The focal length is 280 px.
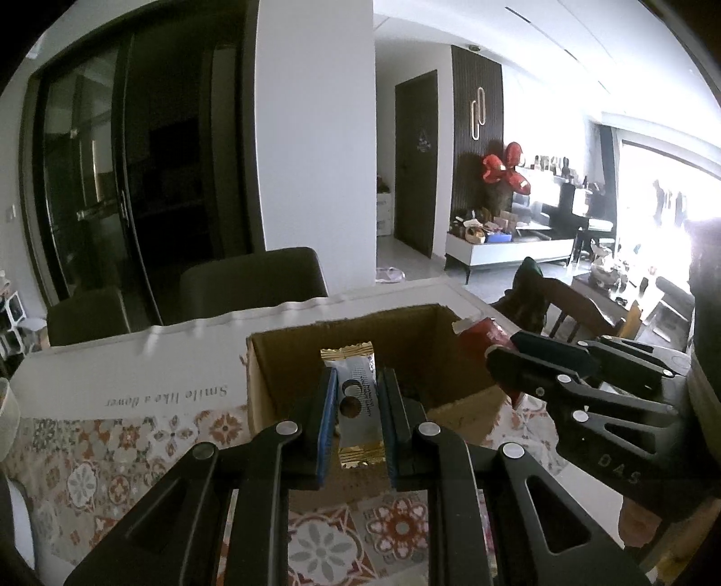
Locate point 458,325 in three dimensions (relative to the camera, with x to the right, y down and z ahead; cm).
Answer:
(6.0, 1.1, 15.5)

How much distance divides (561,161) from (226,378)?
13.274 ft

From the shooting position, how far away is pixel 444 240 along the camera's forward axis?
2.62 metres

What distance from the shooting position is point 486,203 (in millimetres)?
2454

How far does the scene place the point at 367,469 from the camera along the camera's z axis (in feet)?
0.69

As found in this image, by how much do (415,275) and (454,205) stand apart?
30.70 inches

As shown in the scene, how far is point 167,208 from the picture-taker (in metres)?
1.18

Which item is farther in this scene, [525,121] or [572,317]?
[525,121]

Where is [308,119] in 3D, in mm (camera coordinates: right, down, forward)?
(-228, -866, 1060)

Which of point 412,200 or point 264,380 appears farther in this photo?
point 412,200

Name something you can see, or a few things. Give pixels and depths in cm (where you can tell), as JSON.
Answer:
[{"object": "patterned tablecloth", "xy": [113, 455]}, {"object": "red packet", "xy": [489, 331], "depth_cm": 14.1}, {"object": "open cardboard box", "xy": [289, 361], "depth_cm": 30.1}]

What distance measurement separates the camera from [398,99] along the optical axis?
2.70 meters

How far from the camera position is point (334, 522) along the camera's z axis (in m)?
0.23

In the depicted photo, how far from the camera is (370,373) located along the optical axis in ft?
0.41

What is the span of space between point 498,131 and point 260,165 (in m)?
2.39

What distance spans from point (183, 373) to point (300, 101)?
1.21 m

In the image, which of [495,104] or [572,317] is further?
[495,104]

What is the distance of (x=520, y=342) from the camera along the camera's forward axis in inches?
5.59
